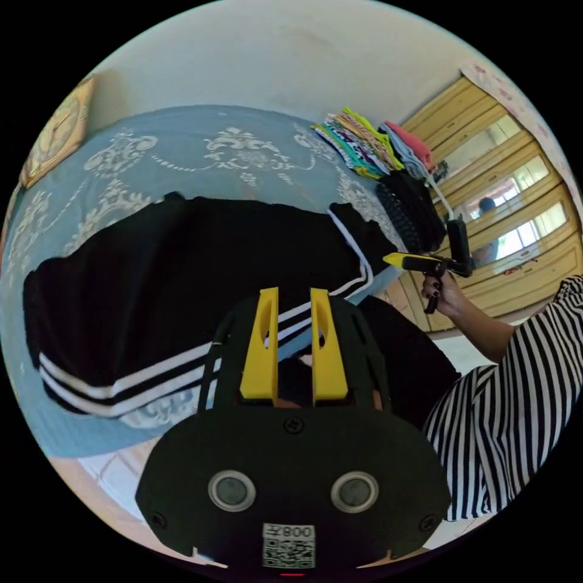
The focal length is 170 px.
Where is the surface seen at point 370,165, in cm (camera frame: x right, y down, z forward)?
(34.6, -60.0, 60.1)

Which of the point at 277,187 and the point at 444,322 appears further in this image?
the point at 444,322

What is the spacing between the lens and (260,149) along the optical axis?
410mm

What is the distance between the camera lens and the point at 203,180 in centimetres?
29.8

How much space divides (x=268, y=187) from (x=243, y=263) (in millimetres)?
248

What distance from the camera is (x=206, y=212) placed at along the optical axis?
9.61 inches

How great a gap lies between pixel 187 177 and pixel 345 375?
0.452 meters

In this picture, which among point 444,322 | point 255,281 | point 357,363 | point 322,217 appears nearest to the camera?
point 357,363

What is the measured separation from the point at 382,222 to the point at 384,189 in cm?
18.2

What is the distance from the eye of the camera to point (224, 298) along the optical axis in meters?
0.230

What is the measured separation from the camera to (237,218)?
268 mm

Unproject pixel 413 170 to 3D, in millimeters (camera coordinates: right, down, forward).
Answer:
(766, -819, 764)

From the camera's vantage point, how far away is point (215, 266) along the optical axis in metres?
0.234

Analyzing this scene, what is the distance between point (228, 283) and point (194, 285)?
5.0 cm

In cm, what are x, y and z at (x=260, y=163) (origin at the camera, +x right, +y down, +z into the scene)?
(-9.6, -37.7, 39.0)

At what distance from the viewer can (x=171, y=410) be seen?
0.164m

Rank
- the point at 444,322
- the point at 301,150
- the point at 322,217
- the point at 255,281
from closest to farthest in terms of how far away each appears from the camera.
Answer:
the point at 255,281, the point at 322,217, the point at 301,150, the point at 444,322

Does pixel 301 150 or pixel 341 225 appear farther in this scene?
pixel 301 150

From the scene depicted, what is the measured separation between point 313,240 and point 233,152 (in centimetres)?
35.6

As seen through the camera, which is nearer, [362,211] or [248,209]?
[248,209]

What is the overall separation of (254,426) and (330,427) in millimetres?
25

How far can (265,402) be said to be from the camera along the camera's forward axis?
6.1cm

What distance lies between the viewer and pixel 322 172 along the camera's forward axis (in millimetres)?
508
